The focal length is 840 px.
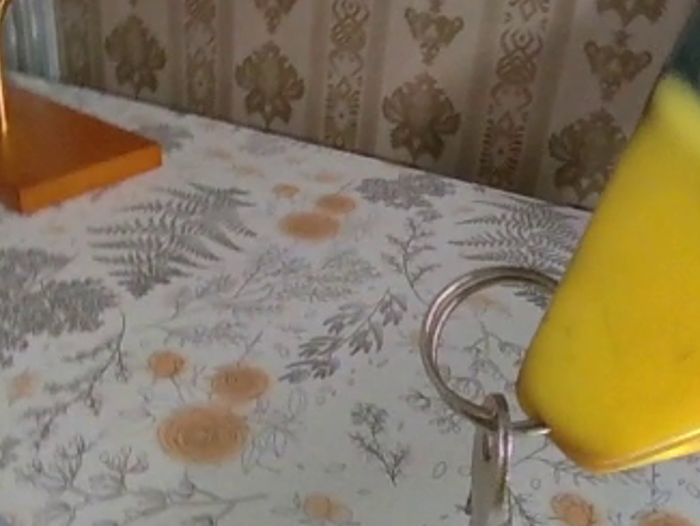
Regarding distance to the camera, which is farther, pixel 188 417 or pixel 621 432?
pixel 188 417

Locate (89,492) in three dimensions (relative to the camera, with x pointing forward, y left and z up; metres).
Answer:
(0.329, 0.105, -0.092)

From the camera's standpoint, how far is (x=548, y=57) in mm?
640

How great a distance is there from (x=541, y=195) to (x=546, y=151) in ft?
0.121

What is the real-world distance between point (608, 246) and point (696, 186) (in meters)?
0.011

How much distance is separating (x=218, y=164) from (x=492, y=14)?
0.234 m

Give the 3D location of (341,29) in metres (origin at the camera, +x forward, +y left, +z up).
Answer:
(0.697, 0.007, 0.189)

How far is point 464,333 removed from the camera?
0.458 meters

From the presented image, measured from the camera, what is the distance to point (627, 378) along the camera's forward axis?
0.090m

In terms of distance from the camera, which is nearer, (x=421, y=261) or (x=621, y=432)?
(x=621, y=432)

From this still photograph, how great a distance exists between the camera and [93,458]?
34.7 cm

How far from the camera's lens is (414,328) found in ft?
1.503

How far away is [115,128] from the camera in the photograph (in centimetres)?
63.1

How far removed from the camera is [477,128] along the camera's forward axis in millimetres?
683

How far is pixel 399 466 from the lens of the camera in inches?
14.14

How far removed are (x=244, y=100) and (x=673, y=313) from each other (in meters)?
0.704

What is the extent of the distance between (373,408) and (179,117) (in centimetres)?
40.2

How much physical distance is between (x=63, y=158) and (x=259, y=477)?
0.325 meters

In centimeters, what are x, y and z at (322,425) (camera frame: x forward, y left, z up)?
(38.0, 1.3, -7.5)

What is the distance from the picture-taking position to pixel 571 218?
23.74 inches

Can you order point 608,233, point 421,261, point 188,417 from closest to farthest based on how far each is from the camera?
1. point 608,233
2. point 188,417
3. point 421,261

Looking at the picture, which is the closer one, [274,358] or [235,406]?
[235,406]

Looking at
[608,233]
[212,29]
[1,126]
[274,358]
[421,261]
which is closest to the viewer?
[608,233]
